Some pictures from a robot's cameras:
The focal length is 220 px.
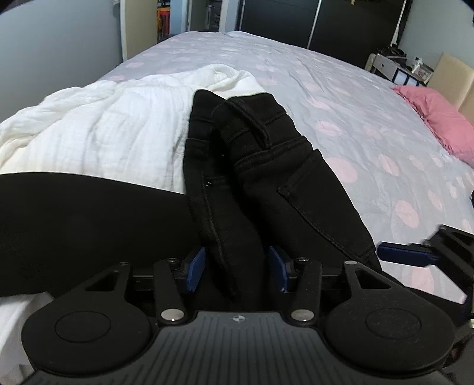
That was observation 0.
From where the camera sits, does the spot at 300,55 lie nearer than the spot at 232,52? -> No
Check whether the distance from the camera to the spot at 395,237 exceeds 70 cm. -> No
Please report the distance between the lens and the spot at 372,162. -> Roughly 43.0 cm
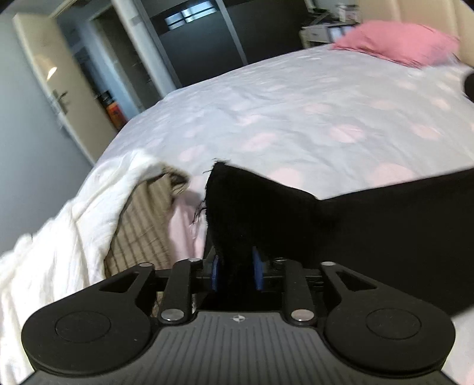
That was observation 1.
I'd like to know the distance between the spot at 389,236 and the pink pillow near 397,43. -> Roughly 99.1 cm
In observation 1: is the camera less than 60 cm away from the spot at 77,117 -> No
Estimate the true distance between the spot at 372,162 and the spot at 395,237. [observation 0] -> Roughly 19.6 cm
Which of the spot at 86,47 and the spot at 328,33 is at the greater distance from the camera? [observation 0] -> The spot at 328,33
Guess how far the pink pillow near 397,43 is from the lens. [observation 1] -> Roughly 59.9 cm
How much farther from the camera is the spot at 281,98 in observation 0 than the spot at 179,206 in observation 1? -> 23.0 cm
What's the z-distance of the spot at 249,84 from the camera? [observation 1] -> Roughly 85.2 cm
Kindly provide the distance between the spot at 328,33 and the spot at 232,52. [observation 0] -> Roughly 163.9 cm
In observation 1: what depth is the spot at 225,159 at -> Roughly 44.7 cm
